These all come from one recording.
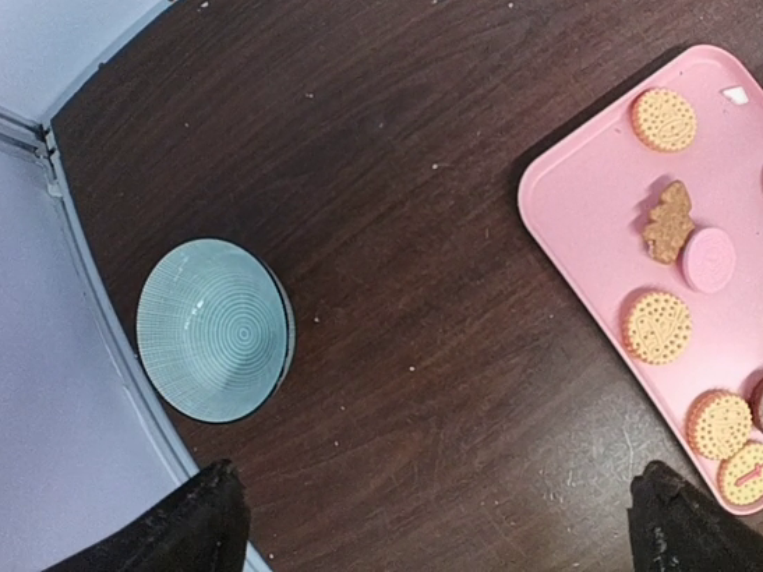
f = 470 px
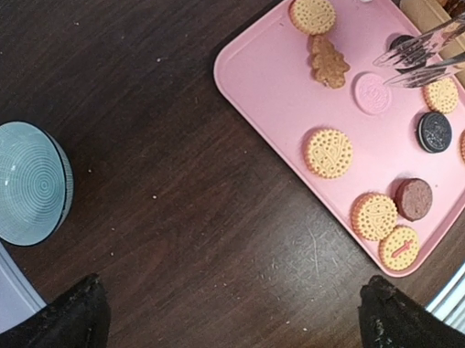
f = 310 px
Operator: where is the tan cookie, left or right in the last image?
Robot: right
